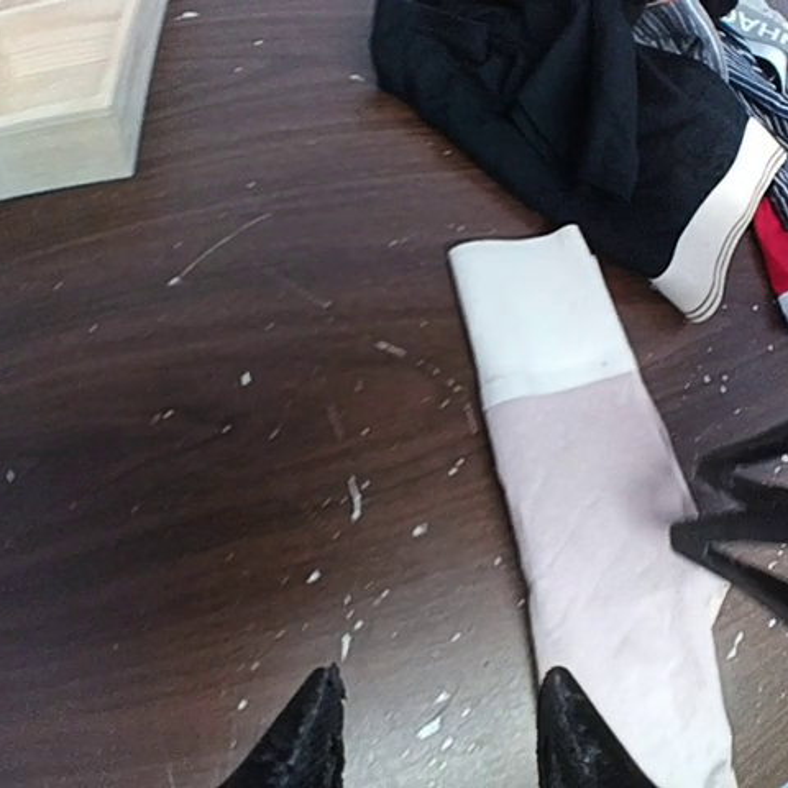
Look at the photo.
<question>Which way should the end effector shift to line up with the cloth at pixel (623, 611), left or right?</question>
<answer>right</answer>
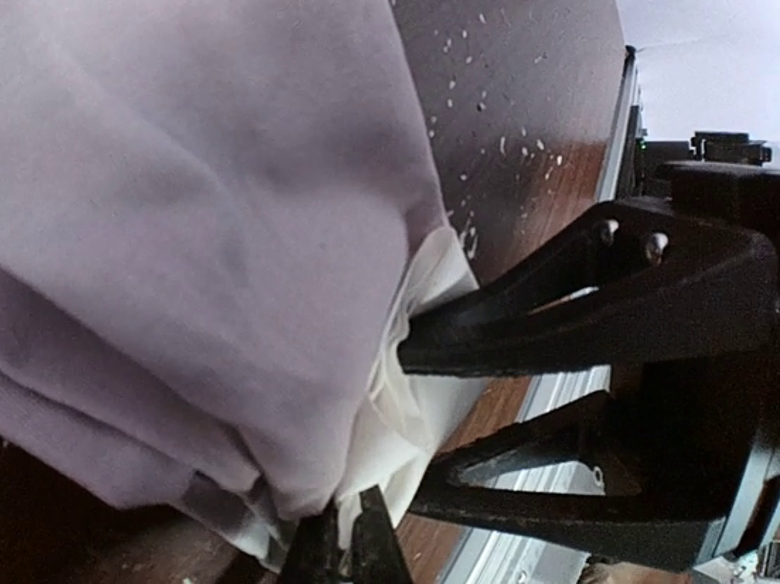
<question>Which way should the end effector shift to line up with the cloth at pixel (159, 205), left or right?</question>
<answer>left</answer>
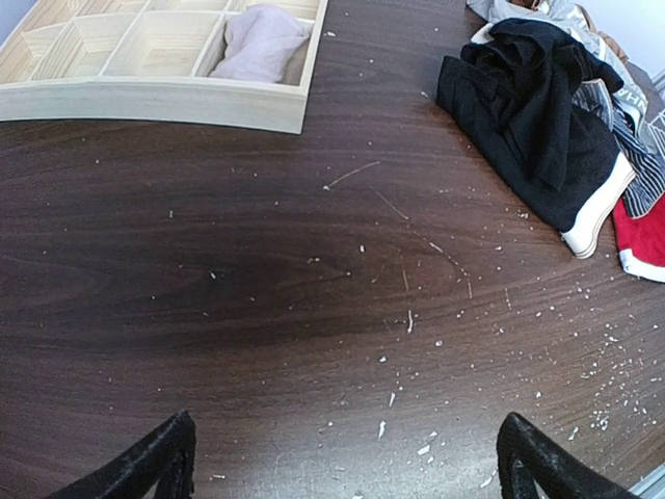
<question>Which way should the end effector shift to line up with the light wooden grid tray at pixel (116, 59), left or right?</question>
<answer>left</answer>
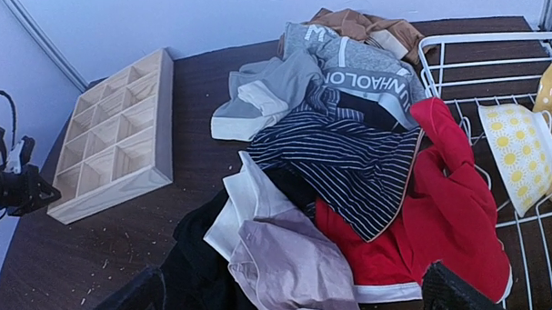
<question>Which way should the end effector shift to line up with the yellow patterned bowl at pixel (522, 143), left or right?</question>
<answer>right</answer>
